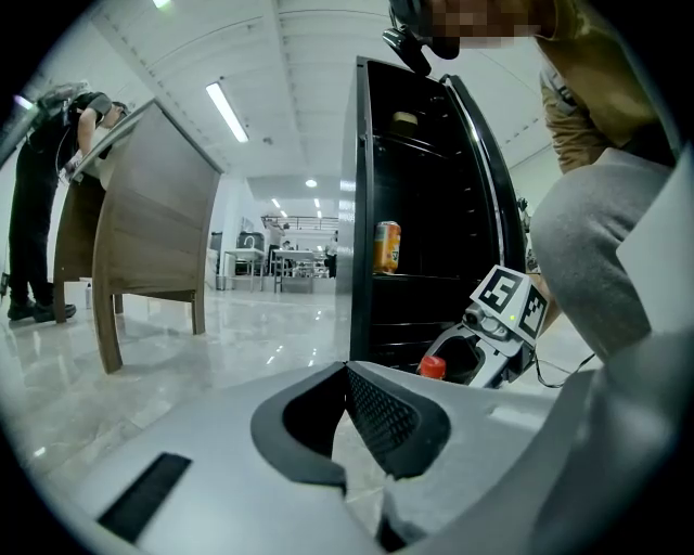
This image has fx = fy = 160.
Query: How far is the surface at (392,192) from me, looking through this camera, in centimeters? Just the number.
Result: 53.9
Query: From where the camera sits, does the surface at (491,207) lie nearer than the surface at (299,291)? True or false?
Result: true
Query: Report the depth value at the surface at (296,265). I need it in centimeters. Just the number.
Result: 324.4
Query: How far from the camera would you say the surface at (211,208) is, in centimeters? Just the number.
Result: 59.0
Query: Depth ordering question: the surface at (269,371) in front of the surface at (309,344) relative to the camera? True or false?
Result: true
Query: What's the 3D distance the surface at (269,371) to the surface at (299,291), in centimeters? Just the number.
Result: 273.7
Query: dist the surface at (296,265) to the surface at (392,192), in centimeters? Just the number.
Result: 293.8
